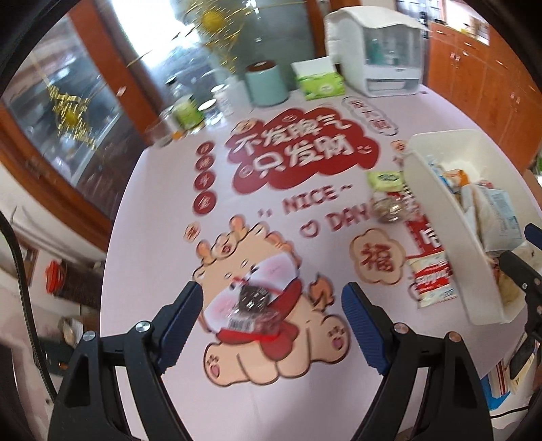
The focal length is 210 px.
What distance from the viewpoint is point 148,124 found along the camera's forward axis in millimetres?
564

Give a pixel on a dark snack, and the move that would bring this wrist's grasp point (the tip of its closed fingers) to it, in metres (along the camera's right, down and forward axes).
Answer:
[252, 305], offset (-0.023, 0.069, 0.141)

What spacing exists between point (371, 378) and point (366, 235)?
7.92 inches

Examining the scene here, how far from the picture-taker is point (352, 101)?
18.83 inches

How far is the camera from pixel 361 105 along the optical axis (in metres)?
0.462

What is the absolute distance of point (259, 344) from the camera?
0.245 m

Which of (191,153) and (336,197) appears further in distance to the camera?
(191,153)

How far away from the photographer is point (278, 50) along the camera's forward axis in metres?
0.485

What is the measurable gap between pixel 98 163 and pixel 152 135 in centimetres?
106.2

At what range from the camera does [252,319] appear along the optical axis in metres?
0.264

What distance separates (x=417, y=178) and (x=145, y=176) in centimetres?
66.1

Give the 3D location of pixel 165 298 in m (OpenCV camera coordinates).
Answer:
(-0.178, 0.117, 0.312)

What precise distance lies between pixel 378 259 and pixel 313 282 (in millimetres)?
99

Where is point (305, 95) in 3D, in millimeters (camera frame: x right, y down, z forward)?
(103, -389, 506)

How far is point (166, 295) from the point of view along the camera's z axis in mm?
315

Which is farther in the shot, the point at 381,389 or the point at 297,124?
the point at 297,124

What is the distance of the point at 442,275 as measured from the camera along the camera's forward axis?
20.6 centimetres

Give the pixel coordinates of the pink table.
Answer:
(163, 204)

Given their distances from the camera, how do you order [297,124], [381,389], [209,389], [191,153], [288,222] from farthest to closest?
[191,153]
[297,124]
[288,222]
[209,389]
[381,389]
